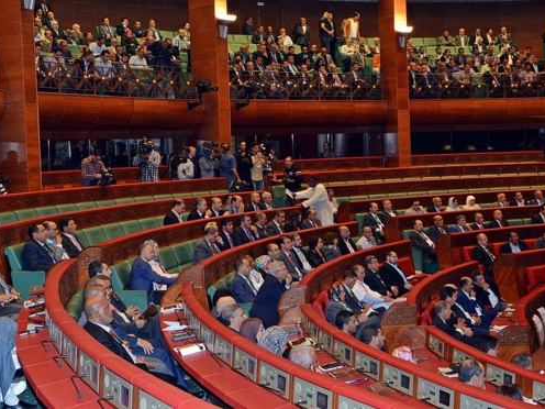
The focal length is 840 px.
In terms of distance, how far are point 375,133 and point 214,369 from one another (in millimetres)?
13320

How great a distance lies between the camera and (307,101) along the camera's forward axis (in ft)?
47.7

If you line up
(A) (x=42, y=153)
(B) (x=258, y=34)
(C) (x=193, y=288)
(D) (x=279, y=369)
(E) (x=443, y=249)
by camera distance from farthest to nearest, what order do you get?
(B) (x=258, y=34) → (A) (x=42, y=153) → (E) (x=443, y=249) → (C) (x=193, y=288) → (D) (x=279, y=369)

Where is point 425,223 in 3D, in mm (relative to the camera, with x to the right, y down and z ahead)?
(2042, 256, 11193)

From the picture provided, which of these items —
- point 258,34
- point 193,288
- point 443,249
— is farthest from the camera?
point 258,34

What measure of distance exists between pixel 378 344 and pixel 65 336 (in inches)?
80.1

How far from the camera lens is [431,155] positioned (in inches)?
613

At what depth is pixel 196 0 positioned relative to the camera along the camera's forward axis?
13.0 metres

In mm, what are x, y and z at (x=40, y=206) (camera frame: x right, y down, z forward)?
(-2378, 17, 8588)

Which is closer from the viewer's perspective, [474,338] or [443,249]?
[474,338]

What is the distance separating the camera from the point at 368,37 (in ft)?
61.1

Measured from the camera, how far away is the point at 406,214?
11020 millimetres

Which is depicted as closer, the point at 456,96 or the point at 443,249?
the point at 443,249

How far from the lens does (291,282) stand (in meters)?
8.02

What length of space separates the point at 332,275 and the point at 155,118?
215 inches

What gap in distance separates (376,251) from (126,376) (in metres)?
6.40

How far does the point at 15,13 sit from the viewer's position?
9.68 m

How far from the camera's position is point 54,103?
1095 cm

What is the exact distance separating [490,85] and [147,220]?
9245 mm

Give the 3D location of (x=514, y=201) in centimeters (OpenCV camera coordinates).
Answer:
(366, -4, 1270)

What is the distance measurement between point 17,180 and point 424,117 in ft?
27.8

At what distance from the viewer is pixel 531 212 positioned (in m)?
12.2

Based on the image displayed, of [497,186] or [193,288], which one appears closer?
[193,288]
